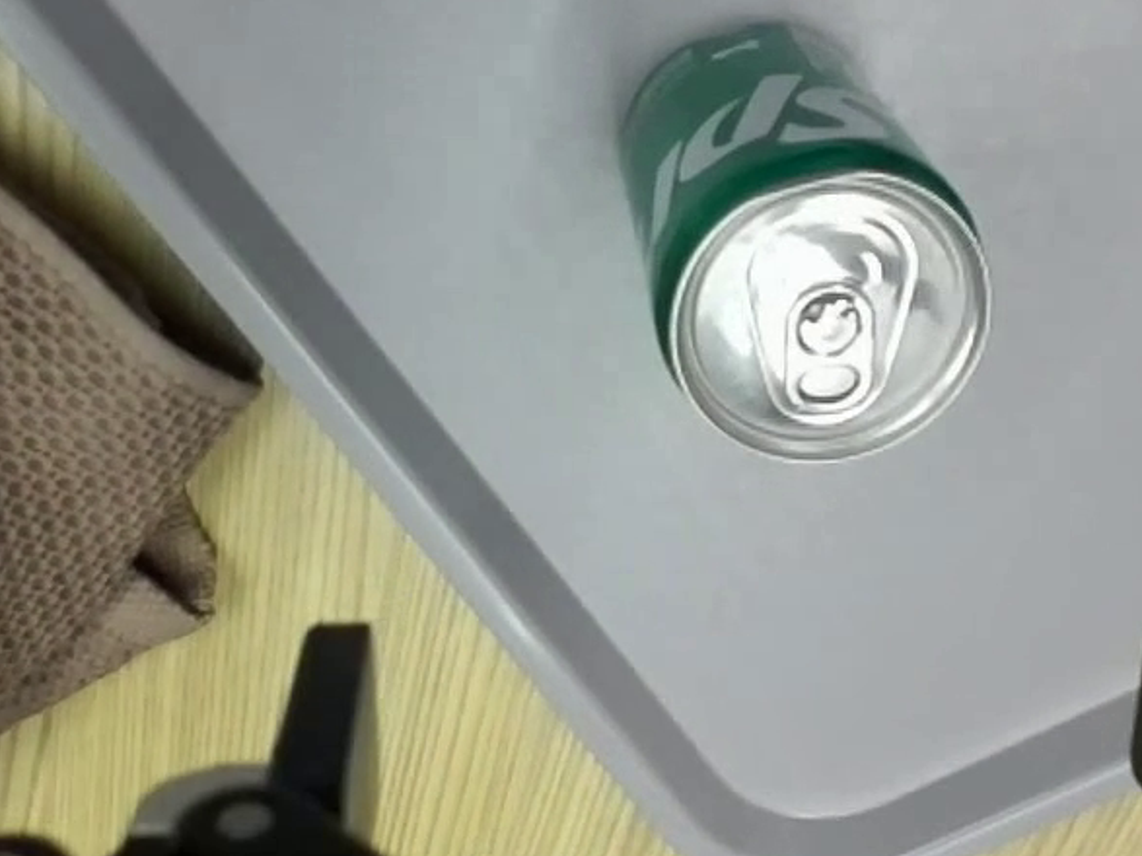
To pick up the green Sprite can located at (802, 222), how wide is it across? Tell me briefly. Maybe 5.1 centimetres.
